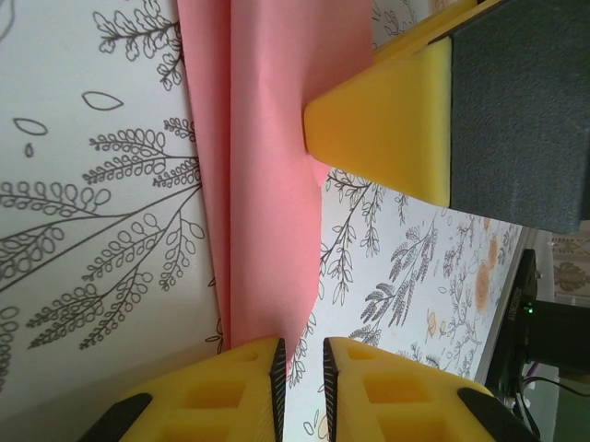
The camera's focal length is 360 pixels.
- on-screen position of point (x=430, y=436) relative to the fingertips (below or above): below
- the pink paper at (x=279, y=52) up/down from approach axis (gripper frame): up by 7.1cm
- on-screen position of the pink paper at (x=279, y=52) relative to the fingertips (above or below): above
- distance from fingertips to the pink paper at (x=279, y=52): 7.7cm
